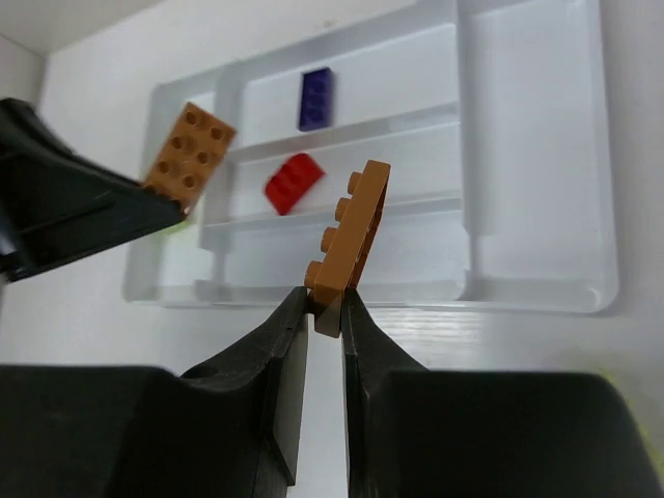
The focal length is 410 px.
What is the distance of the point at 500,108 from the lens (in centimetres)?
33.9

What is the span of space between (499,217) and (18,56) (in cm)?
84.9

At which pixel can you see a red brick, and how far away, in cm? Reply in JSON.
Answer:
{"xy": [294, 182], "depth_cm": 40.3}

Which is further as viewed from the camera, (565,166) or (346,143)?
(346,143)

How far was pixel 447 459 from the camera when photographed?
3.0 centimetres

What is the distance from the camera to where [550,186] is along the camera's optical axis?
1.017 ft

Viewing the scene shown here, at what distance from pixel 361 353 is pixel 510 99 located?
1.051 feet

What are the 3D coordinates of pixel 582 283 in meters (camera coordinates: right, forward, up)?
(0.172, 0.288, -0.027)

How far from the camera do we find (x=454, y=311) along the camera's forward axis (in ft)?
1.068

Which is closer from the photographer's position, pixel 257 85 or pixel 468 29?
pixel 468 29

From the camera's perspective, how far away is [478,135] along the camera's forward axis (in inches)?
13.49

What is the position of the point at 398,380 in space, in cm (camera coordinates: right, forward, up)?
(0.5, 3.4, -1.1)

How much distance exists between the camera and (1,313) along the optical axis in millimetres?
629

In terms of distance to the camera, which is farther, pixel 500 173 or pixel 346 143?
pixel 346 143

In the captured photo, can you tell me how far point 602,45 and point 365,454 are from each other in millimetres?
376

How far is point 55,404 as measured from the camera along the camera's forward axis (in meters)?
0.033

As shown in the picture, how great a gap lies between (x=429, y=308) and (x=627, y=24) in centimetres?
26.8

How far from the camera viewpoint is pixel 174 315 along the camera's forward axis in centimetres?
46.2

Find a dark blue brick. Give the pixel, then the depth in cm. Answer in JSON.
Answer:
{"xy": [316, 99], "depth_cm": 41.5}
